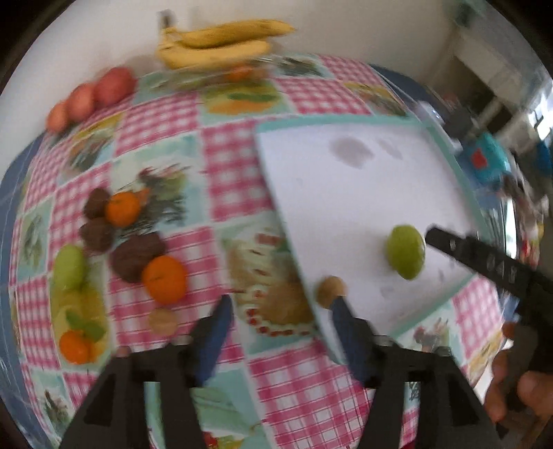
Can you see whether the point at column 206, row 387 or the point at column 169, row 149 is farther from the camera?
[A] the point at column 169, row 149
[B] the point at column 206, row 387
[A] the point at column 169, row 149
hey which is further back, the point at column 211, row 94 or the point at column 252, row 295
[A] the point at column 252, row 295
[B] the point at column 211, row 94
[B] the point at column 211, row 94
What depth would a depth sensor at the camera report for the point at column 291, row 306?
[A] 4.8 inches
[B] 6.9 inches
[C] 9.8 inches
[B] 6.9 inches
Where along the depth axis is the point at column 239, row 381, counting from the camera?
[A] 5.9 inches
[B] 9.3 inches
[A] 5.9 inches
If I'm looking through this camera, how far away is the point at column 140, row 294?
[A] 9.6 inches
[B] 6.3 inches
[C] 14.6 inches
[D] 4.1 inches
[B] 6.3 inches
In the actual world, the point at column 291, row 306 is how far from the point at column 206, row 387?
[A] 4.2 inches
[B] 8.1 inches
[A] 4.2 inches
